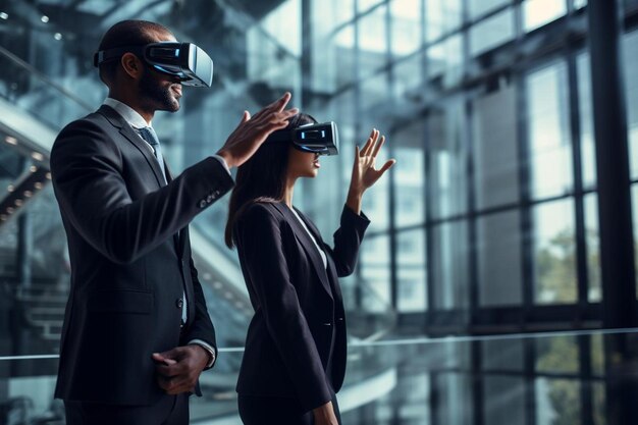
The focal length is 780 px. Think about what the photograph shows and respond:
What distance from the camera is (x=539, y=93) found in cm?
1355

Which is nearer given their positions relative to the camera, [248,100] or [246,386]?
[246,386]

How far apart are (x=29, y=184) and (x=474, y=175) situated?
29.6 feet

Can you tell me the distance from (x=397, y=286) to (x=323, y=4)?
5782 millimetres

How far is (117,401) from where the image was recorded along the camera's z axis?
1.57 metres

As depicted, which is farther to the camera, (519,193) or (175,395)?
(519,193)

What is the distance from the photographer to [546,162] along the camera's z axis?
1318 centimetres

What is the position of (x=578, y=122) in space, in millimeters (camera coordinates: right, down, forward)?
(4175, -1443, 12633)

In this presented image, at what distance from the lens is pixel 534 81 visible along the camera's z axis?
44.9 ft

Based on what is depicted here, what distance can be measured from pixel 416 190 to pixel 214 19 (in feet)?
21.9

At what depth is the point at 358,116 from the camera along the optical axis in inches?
608

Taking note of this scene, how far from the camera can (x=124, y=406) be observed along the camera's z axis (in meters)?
1.59

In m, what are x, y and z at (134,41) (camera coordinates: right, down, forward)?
(-0.43, -0.39, 1.81)

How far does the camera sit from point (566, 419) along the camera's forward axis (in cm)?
425

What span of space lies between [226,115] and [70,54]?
2159 millimetres

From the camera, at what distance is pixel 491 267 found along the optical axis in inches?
573

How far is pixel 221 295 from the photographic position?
905 cm

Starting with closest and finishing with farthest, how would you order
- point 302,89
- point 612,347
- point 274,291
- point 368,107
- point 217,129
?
point 274,291 < point 612,347 < point 217,129 < point 302,89 < point 368,107

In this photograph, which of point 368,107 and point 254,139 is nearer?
point 254,139

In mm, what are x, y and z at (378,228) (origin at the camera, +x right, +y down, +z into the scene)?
(1230, 336, 16188)

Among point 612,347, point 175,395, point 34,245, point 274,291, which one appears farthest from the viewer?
point 34,245

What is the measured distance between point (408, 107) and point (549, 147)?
3.80 m

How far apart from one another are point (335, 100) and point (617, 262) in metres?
7.99
